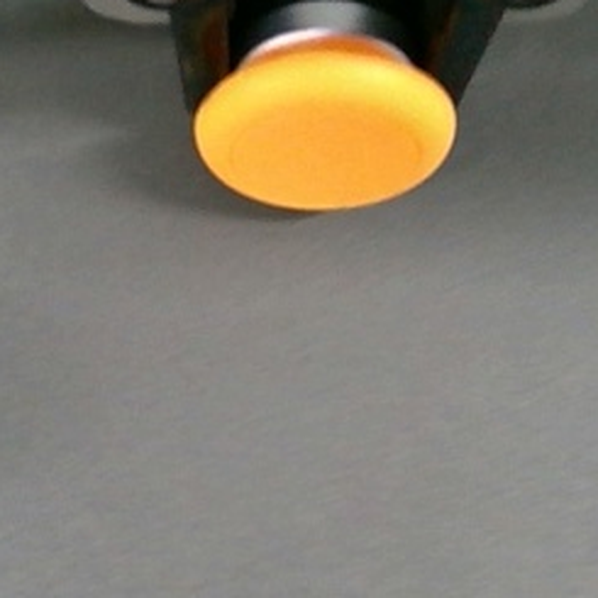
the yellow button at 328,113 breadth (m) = 0.038
